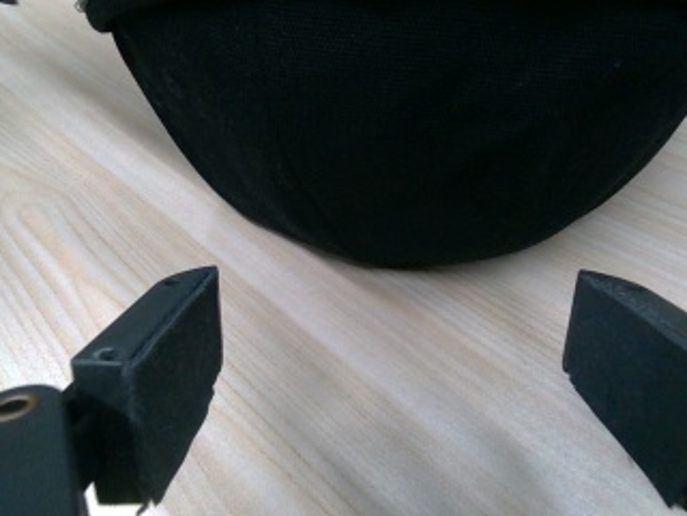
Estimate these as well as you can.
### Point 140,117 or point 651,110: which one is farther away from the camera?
Point 140,117

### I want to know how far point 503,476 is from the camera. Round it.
0.11 m

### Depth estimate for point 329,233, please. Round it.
0.13 m

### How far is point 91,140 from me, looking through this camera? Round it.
0.22 m

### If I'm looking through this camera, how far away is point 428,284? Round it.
0.15 m

